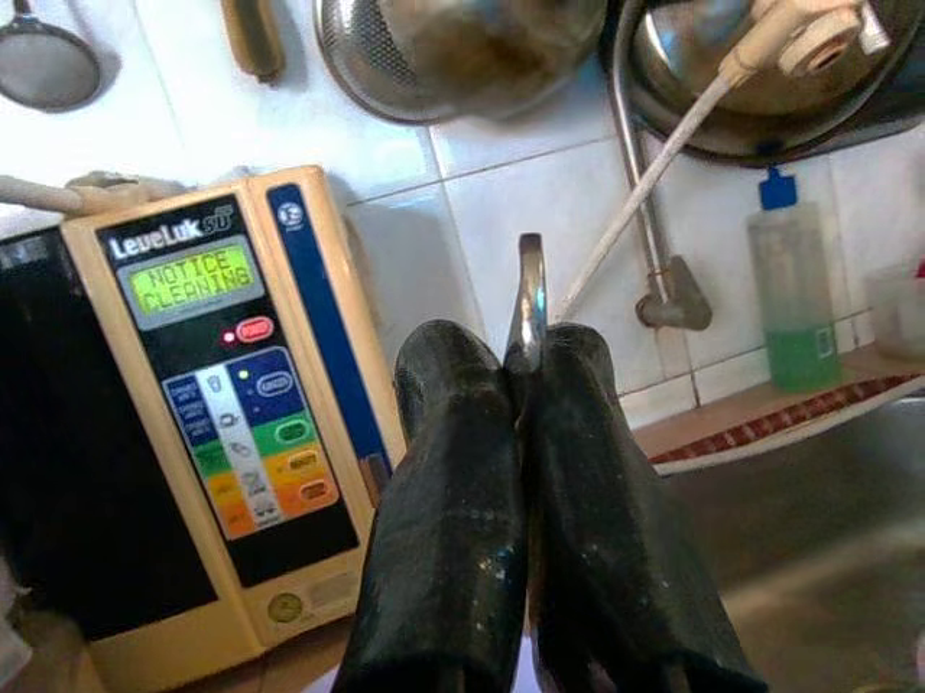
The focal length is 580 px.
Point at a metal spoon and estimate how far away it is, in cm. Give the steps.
Position in the image: (49, 71)
Edges: (16, 101), (66, 30)
Apparent span = sqrt((66 - 16)**2 + (101 - 30)**2) = 87 px
Real span ~ 6.2 cm
Distance = focal length * real span / apparent span = 580 * 6.2 / 87 = 41.3 cm
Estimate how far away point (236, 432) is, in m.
0.327
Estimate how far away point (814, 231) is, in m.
0.523
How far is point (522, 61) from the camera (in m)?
0.407
